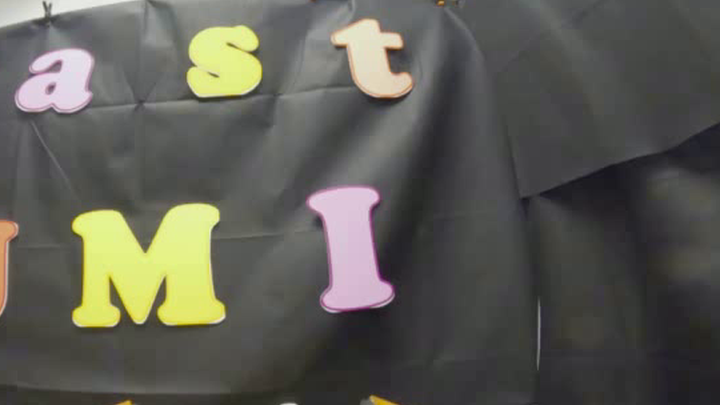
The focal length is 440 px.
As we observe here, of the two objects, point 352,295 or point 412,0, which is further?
point 412,0

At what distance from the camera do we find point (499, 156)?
103.2cm

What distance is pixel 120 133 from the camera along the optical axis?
0.92 m

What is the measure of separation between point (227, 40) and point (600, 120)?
3.084ft

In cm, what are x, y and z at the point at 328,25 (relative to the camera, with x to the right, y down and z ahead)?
(-5.8, -56.4, 112.7)

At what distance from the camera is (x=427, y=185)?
102.4cm

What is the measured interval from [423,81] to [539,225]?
48.9 cm

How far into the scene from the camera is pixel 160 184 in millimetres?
918

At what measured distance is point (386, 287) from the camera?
0.93 metres

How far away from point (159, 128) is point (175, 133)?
0.150ft

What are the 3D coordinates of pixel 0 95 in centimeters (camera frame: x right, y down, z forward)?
(-93.6, -37.1, 83.6)

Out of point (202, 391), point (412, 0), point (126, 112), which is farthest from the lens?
point (412, 0)

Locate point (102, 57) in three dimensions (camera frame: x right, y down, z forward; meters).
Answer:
(-0.662, -0.470, 0.957)

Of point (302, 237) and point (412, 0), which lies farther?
point (412, 0)

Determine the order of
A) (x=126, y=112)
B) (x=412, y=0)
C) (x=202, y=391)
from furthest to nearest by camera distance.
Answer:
(x=412, y=0) → (x=126, y=112) → (x=202, y=391)

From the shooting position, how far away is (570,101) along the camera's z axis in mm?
839

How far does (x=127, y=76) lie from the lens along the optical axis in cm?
96.6

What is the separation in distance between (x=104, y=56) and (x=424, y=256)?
1.01m

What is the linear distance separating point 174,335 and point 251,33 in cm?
90.4

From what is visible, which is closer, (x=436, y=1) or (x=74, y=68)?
(x=74, y=68)

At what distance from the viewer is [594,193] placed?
0.81 meters

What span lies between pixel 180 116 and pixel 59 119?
0.32 meters

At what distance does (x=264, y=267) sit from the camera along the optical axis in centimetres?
91.8
